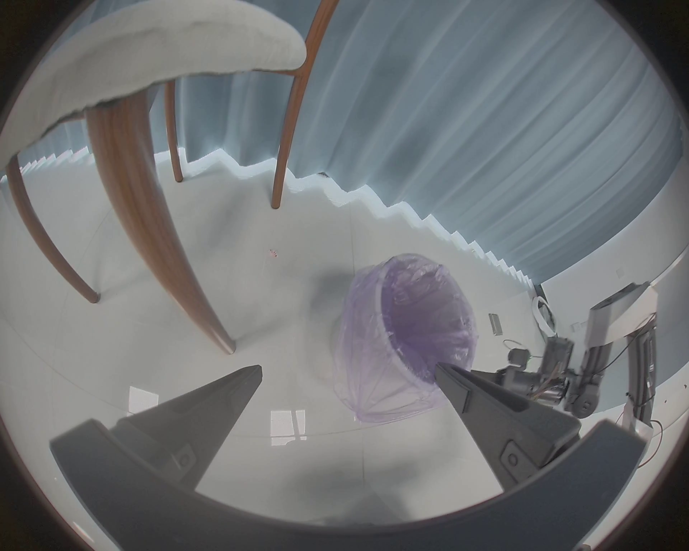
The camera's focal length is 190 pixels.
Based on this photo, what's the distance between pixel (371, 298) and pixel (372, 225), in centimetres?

Approximately 51.7 cm.

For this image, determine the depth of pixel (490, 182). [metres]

Roughly 0.637 m.

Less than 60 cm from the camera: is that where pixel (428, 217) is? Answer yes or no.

no

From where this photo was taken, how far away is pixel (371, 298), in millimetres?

Looks like 245 mm.

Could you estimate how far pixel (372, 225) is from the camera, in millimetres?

About 705 mm from the camera.

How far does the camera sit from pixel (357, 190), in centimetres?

About 77.7 cm.

